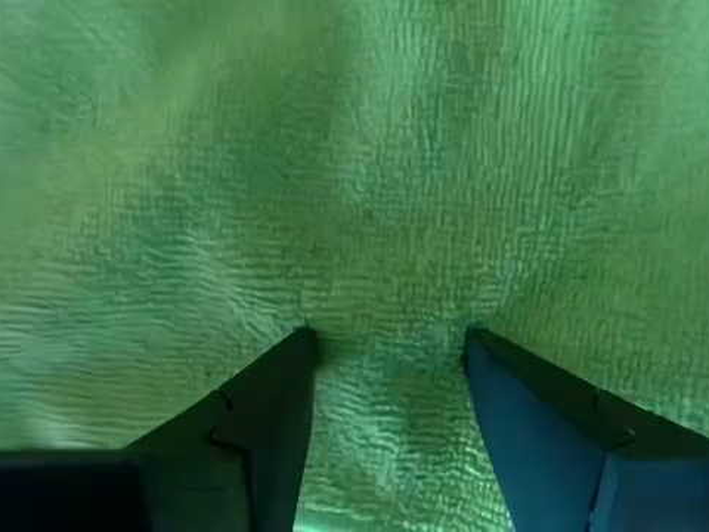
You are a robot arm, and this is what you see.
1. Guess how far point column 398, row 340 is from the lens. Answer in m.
About 0.110 meters.
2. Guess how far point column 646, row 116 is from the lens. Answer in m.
About 0.102 meters.
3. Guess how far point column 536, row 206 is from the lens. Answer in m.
About 0.106 meters.
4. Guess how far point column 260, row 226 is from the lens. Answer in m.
About 0.113 meters.
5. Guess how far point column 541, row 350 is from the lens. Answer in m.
About 0.108 meters.
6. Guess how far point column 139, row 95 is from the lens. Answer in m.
About 0.114 meters.
